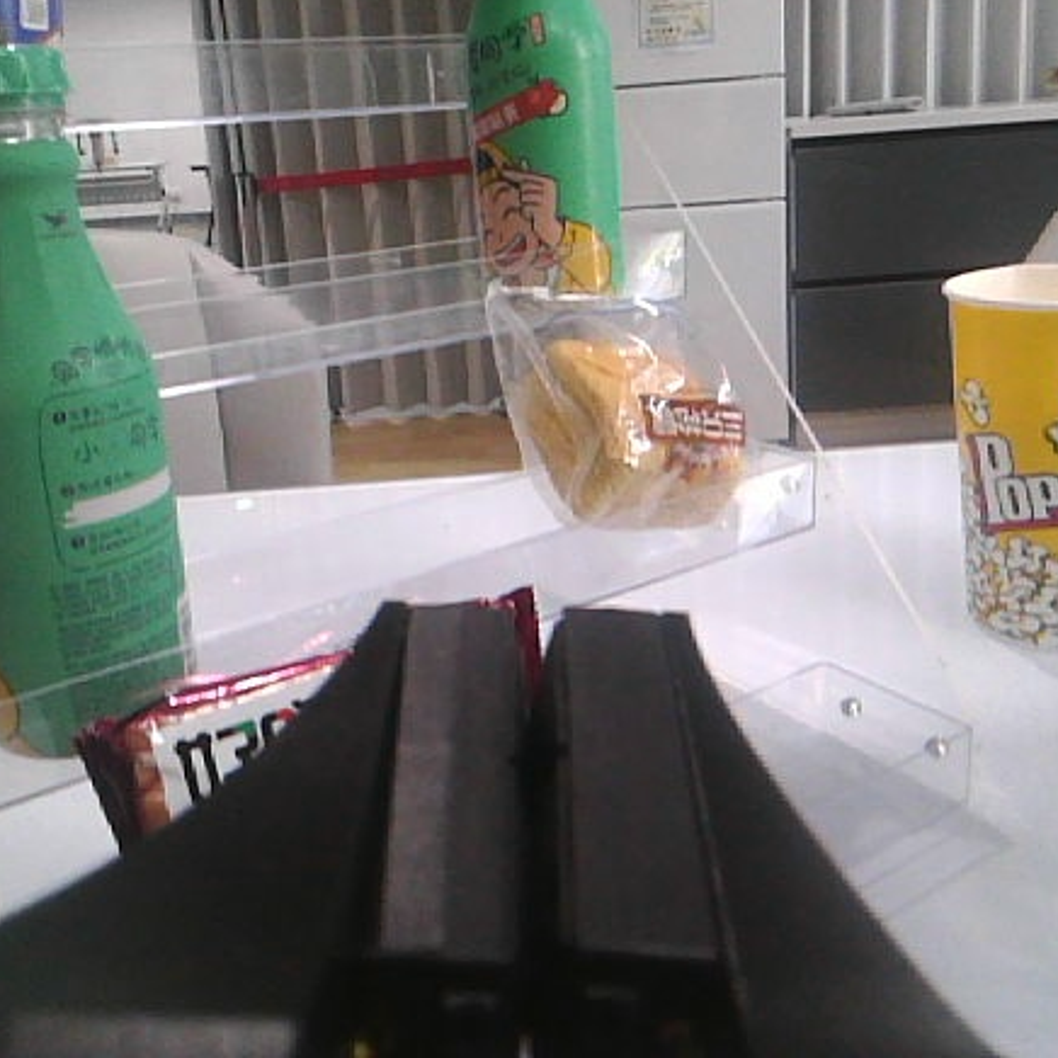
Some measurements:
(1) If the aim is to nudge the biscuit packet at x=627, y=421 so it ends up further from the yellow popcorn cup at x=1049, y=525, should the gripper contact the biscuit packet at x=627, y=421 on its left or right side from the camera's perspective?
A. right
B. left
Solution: A
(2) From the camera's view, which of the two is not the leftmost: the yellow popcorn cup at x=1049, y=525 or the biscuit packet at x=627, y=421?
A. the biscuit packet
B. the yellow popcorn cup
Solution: B
